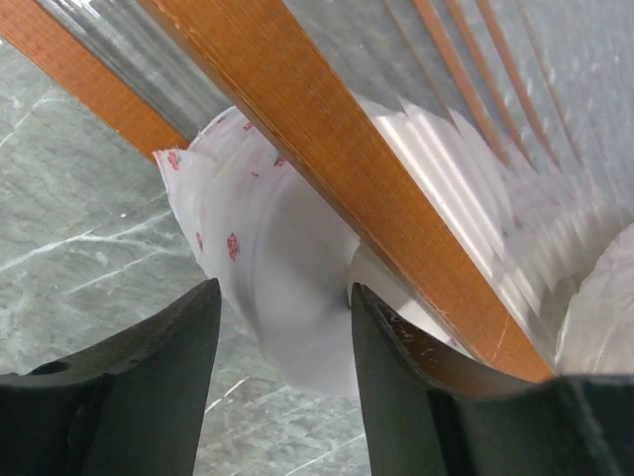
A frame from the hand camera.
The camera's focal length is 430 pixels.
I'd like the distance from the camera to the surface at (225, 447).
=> 34.8 cm
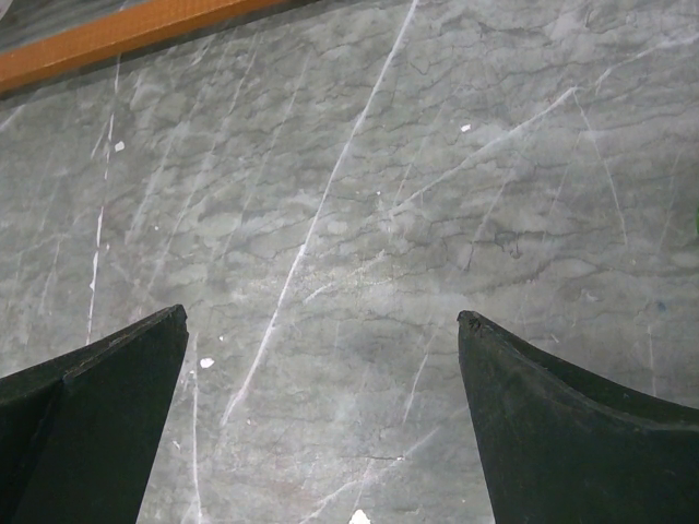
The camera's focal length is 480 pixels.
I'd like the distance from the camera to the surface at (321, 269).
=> 22.9 cm
